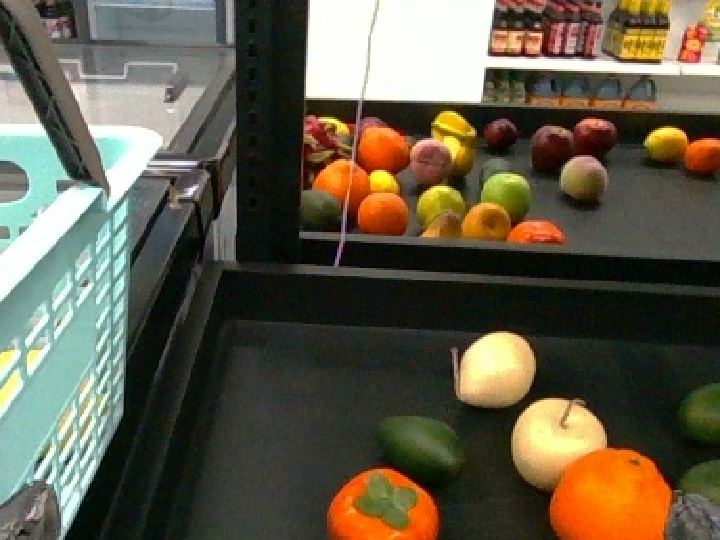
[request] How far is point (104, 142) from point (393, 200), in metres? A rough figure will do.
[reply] Roughly 0.76 m.
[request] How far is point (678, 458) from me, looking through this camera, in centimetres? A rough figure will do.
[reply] Roughly 77 cm.
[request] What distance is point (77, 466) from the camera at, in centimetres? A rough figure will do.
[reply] Roughly 39 cm.
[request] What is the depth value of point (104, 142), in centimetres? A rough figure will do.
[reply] Roughly 44 cm.
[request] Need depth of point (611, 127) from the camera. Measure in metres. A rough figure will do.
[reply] Roughly 1.60 m.
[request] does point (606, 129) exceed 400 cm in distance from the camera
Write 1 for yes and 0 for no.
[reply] 0
